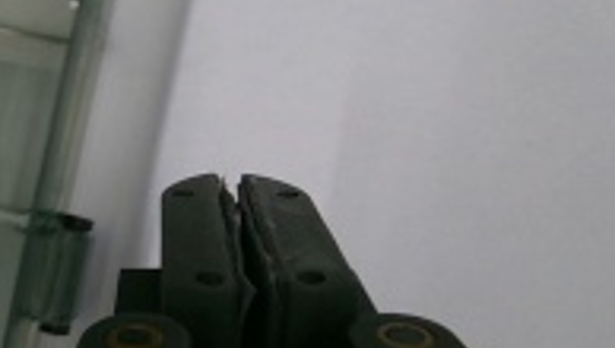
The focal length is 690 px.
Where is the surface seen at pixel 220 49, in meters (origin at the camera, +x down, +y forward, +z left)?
(-0.033, 0.183, 0.023)

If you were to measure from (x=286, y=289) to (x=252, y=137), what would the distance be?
0.108m

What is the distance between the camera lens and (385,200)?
0.186 m

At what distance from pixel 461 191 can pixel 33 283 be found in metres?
0.112

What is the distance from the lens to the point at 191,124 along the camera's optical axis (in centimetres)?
18.0

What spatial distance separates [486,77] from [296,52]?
50mm

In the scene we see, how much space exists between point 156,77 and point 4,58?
0.133 ft

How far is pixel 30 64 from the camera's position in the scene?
0.174m

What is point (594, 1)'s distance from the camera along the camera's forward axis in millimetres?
199

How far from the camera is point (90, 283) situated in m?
0.172

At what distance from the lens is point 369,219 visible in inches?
7.28

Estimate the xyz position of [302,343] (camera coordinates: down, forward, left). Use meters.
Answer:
(0.019, 0.077, 0.001)

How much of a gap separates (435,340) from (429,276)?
0.370ft

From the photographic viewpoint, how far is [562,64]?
0.197 m

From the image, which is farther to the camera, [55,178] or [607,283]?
[607,283]

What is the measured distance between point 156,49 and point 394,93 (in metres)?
0.063

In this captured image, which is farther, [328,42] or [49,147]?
[328,42]

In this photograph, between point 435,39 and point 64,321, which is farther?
point 435,39

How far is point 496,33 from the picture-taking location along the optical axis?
7.66 inches

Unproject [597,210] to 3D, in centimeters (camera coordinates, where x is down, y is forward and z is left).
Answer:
(1.0, 19.5, -7.4)

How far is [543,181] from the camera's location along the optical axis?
0.193 metres
